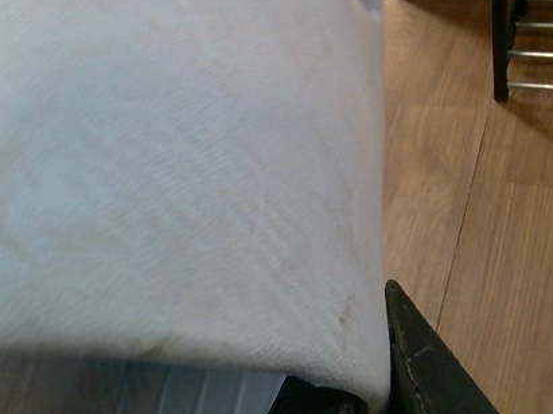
Prompt: how far is point (264,182) from point (396,410) in real life
[millimeters] No need to be exact. Tell me briefly.
Response: Roughly 35 millimeters.

Prompt: how far is point (388,382) from point (76,22) in real life
[millimeters] No need to be exact. Tell me briefly.
Response: Roughly 62 millimeters.

Prompt: how far is point (369,401) from point (31,54) in real life
[millimeters] No need to be exact. Tell me briefly.
Response: Roughly 62 millimeters.

Prompt: Depth of point (388,382) from the viewer? [millimeters] No need to be exact. Tell me briefly.
Response: 72 millimeters from the camera.

Prompt: Report the depth value at point (396,410). [millimeters] No need to be exact. Answer in a sentence.
Response: The camera is 72 millimeters from point (396,410).

Prompt: How far from the camera would you say point (31,54) is? [millimeters] No need to be exact. Tell me briefly.
Response: Depth: 68 millimeters.

Prompt: Need depth of point (264,182) from the camera. [millimeters] No need to be exact. Tell me briefly.
Response: Around 68 millimeters.

